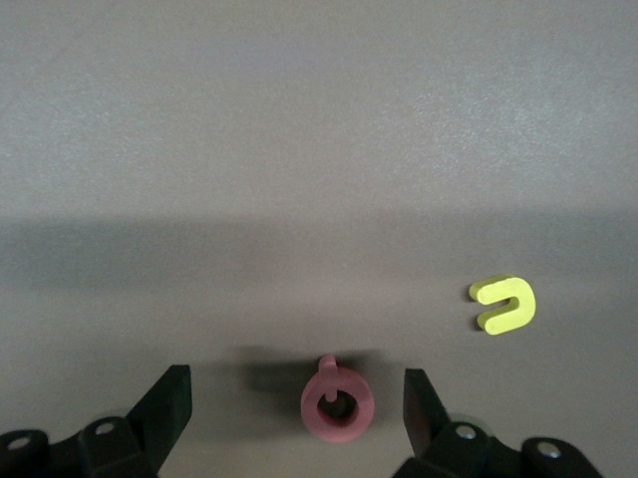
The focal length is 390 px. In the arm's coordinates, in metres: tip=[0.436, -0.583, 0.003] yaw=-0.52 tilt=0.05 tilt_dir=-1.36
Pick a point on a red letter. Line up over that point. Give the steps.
Red letter: at (337, 402)
Where the gripper would land: (298, 378)
Offset right in the image ~ 0.018 m
Offset up in the image ~ -0.011 m
Image right, in the arm's axes = (cos(yaw), sin(yaw)) = (cos(-0.52), sin(-0.52)) = (0.868, -0.497)
Image up, in the arm's axes = (-sin(yaw), cos(yaw)) = (0.497, 0.868)
Move = offset right * image right + offset up * image up = 0.018 * (0.868, -0.497) + (-0.011) * (0.497, 0.868) = (0.010, -0.018) m
New position = tip + move = (0.436, -0.583) + (0.010, -0.018) = (0.446, -0.601) m
Length of the move = sqrt(0.010**2 + (-0.018)**2) = 0.021 m
Lined up to begin with (within 0.02 m)? 0.021 >= 0.02, so no
